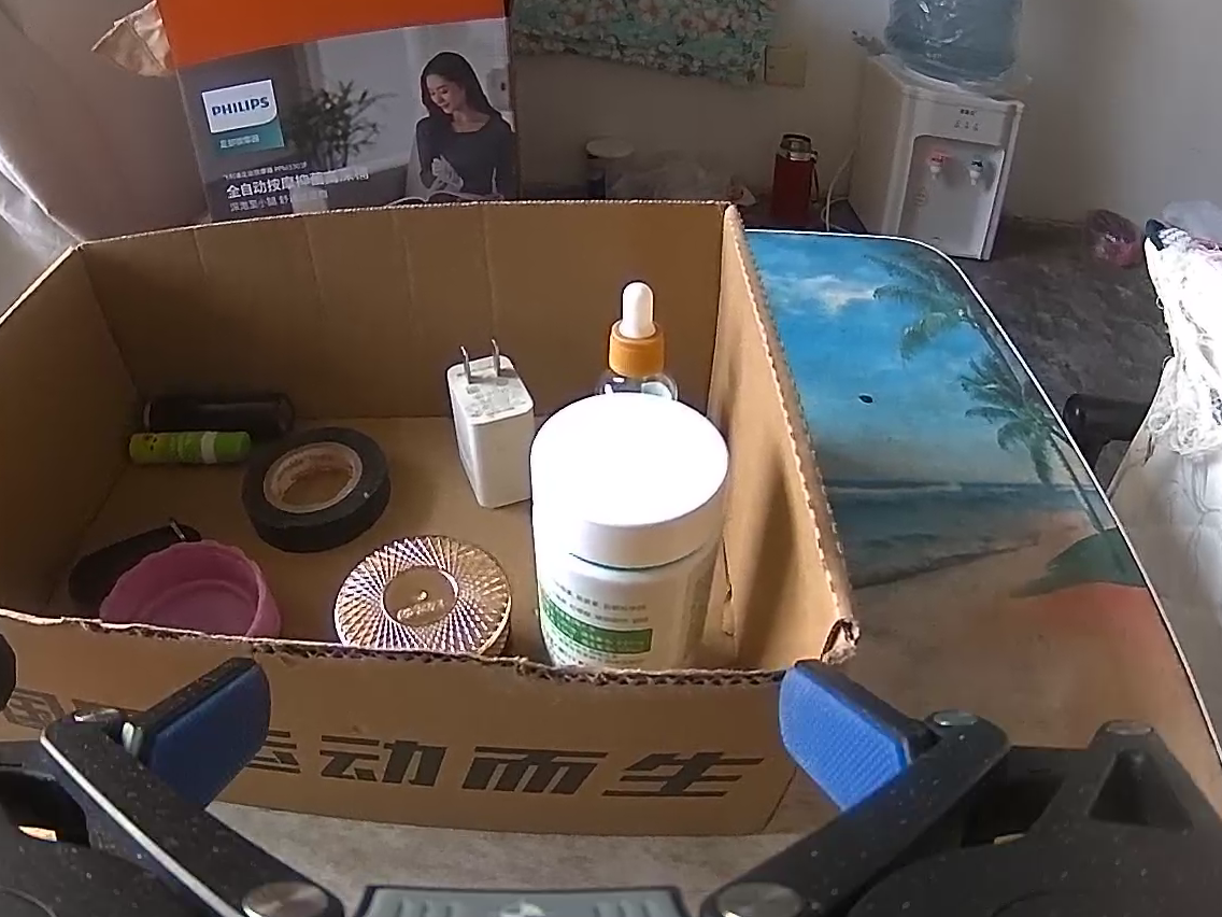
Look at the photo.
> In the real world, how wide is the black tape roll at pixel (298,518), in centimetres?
6.6 centimetres
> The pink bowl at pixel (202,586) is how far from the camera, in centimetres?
I'd estimate 30.7 centimetres.
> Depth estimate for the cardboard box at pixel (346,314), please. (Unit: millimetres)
Its depth is about 363 millimetres.
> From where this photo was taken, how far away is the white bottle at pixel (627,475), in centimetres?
20.2 centimetres.
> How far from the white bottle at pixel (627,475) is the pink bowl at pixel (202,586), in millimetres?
Estimated: 193 millimetres.
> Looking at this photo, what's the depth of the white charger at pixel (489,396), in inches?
That's 13.0 inches.
